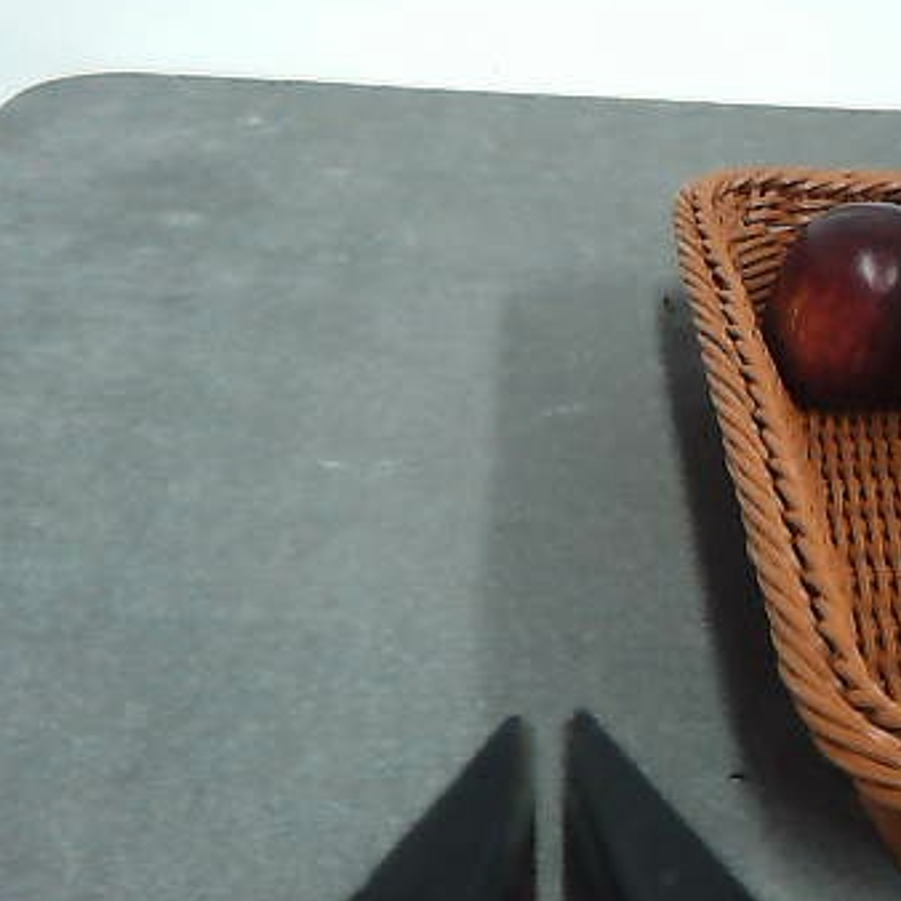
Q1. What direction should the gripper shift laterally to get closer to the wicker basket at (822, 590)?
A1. right

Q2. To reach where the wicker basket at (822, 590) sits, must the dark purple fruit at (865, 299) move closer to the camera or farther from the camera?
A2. closer

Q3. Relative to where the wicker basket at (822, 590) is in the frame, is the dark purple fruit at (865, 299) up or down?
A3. up

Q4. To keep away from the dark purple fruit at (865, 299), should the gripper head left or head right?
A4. left

